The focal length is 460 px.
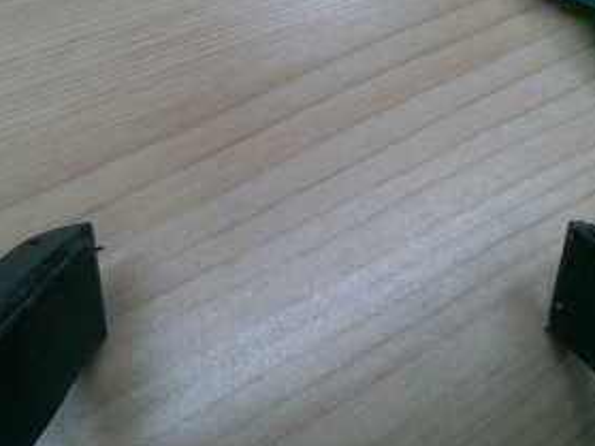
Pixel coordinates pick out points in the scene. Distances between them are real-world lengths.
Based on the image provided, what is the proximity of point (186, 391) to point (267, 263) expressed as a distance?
3.0cm

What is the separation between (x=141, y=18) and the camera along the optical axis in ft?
0.428

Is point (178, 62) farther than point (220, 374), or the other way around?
point (178, 62)

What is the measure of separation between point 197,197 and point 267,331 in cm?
3.5

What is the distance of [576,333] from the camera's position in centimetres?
8.3

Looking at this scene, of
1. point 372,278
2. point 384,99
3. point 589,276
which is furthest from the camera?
point 384,99

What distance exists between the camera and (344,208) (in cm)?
10.6

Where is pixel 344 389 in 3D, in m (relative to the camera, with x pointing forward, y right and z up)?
(0.090, 0.009, -0.032)

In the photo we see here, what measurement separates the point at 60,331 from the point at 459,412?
7.2 cm

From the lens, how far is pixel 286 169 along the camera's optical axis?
0.110 metres

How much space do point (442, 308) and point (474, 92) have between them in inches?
2.35

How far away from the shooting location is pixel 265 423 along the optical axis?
0.283 feet

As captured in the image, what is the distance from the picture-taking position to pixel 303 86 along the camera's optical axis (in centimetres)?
12.1

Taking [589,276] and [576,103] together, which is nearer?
[589,276]

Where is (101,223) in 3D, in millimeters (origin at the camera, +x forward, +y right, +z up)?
(102, -44, 0)

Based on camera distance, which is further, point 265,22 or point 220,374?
point 265,22

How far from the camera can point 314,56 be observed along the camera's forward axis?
0.126 metres

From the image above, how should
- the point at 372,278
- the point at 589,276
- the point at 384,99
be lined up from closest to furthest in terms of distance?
1. the point at 589,276
2. the point at 372,278
3. the point at 384,99

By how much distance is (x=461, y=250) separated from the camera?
0.103 meters

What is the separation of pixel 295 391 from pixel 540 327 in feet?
0.169

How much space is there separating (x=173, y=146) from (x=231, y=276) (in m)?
0.037

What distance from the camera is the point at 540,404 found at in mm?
90

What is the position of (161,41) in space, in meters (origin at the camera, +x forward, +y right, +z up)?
(0.127, -0.039, 0.051)
